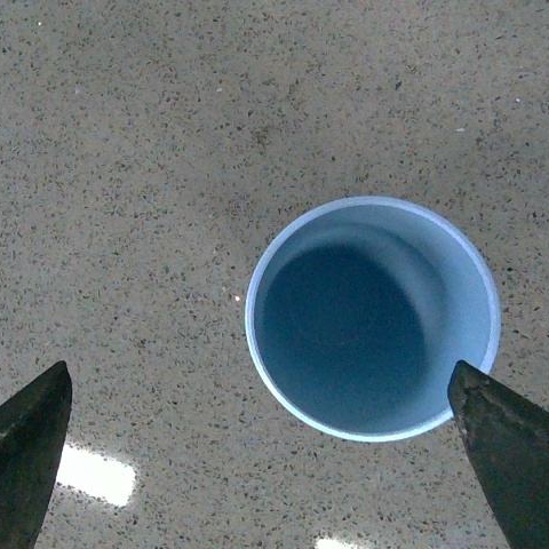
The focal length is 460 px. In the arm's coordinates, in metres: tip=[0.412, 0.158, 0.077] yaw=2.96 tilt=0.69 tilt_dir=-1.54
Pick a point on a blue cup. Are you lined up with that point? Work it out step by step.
Blue cup: at (371, 294)
Spot straight below the gripper: (262, 368)
Offset right in the image ≈ 0.053 m
Offset up in the image ≈ 0.035 m
Image right, in the arm's axes = (cos(yaw), sin(yaw)) = (cos(2.96), sin(2.96)) = (-0.984, 0.181)
Image up, in the arm's axes = (-sin(yaw), cos(yaw)) = (-0.181, -0.984)
Move = offset right × image right + offset up × image up = 0.053 × (-0.984, 0.181) + 0.035 × (-0.181, -0.984) = (-0.058, -0.025) m
Target = tip + move = (0.412, 0.158) + (-0.058, -0.025) = (0.354, 0.133) m
Distance to move = √((-0.058)² + (-0.025)²) = 0.063 m
Lined up (within 0.02 m)? 0.063 ≥ 0.02, so no
